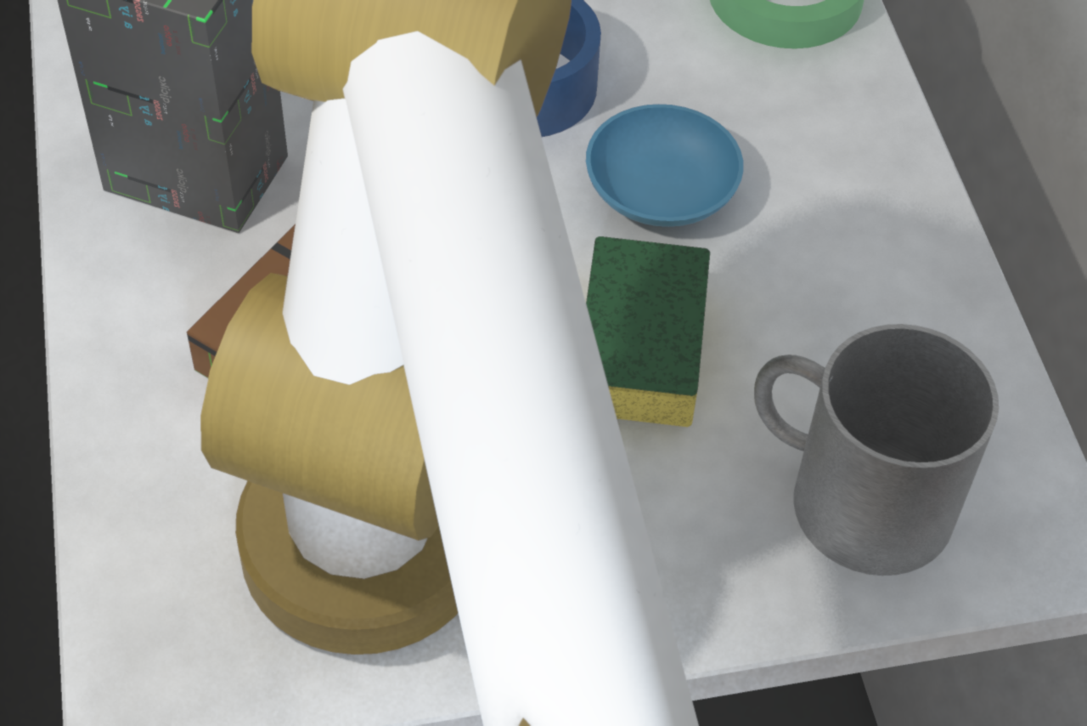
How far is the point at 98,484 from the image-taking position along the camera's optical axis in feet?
3.323

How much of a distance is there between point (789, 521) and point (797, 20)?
37.4 cm

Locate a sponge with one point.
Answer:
[649, 326]

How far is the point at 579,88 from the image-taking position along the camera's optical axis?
45.76 inches

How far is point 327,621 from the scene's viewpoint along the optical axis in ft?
3.050

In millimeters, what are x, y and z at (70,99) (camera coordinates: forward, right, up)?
(1187, -305, 170)

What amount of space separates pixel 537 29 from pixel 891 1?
83.4 cm

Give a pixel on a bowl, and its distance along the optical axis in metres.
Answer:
(664, 164), 1.162 metres

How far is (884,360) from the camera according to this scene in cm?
98.2

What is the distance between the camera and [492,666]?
2.171 feet

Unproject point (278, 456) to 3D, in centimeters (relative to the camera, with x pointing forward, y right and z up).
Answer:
(85.1, -12.3, -4.3)

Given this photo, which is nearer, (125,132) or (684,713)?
(684,713)

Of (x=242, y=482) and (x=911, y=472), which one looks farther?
(x=242, y=482)

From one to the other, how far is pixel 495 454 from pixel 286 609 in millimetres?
293

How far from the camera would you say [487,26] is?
74.1 centimetres

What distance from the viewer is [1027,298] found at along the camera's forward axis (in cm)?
135.3

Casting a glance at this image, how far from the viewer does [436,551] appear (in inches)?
37.54

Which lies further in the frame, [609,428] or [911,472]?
[911,472]

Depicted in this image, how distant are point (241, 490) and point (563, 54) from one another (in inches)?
15.29
